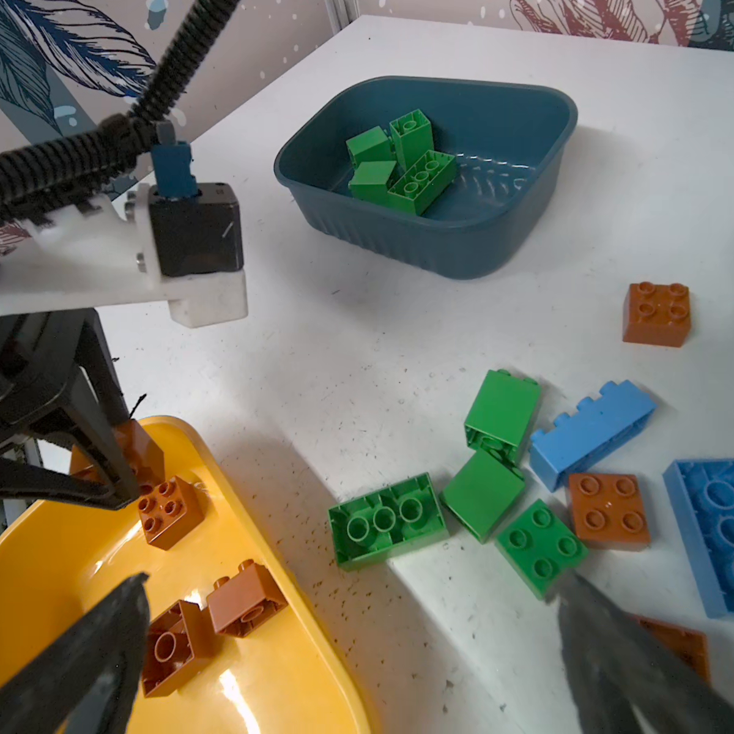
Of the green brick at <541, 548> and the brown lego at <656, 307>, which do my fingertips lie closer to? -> That's the green brick.
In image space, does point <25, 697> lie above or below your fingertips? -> Point <25, 697> appears below the fingertips in the image.
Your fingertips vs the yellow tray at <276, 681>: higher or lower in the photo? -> In the photo, the fingertips appear higher than the yellow tray at <276, 681>.
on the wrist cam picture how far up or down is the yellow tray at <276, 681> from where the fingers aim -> Around 16.1 cm down, I think.
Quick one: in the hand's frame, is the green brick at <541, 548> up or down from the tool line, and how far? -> Move 8.5 cm down.
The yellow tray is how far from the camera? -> It's about 22.5 cm away.
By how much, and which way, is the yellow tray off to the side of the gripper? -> Estimate: 4.1 cm left.
